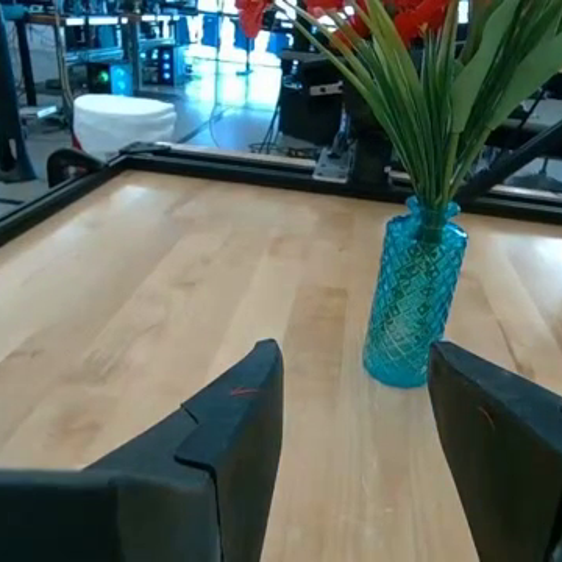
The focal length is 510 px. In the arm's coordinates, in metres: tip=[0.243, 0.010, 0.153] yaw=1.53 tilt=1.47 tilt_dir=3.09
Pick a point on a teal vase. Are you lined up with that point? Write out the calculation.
Teal vase: pixel (423, 239)
Spot straight below the gripper: below the image
Error right in the image ≈ 0.068 m
Error up in the image ≈ 0.221 m
Image right, in the arm's axes = (cos(yaw), sin(yaw)) = (cos(1.53), sin(1.53)) = (0.041, 0.999)
Image up, in the arm's axes = (-sin(yaw), cos(yaw)) = (-0.999, 0.041)
Move = error right * image right + error up * image up = 0.068 * (0.041, 0.999) + 0.221 * (-0.999, 0.041) = (-0.218, 0.077) m
Goal = tip + move = (0.243, 0.010) + (-0.218, 0.077) = (0.025, 0.087) m
Length of the move = sqrt((-0.218)^2 + 0.077^2) = 0.231 m
Lined up (within 0.02 m)? 0.231 >= 0.02, so no
